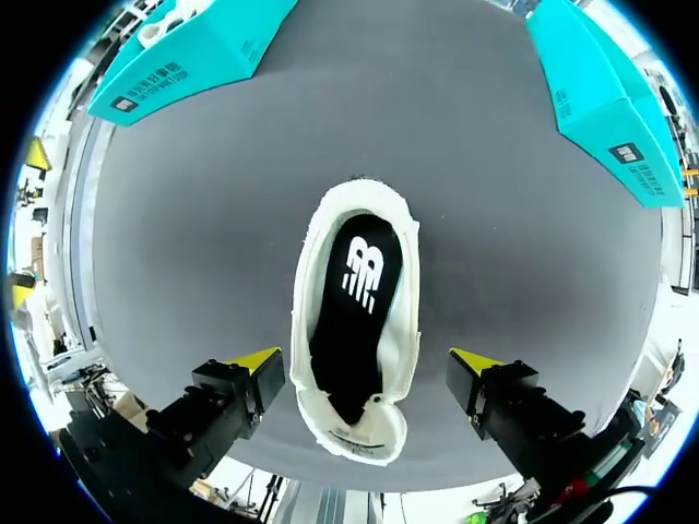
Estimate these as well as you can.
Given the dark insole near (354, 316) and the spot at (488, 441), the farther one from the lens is the spot at (488, 441).
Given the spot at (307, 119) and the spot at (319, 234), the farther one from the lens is the spot at (307, 119).
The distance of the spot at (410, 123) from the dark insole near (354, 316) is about 7.8 inches.
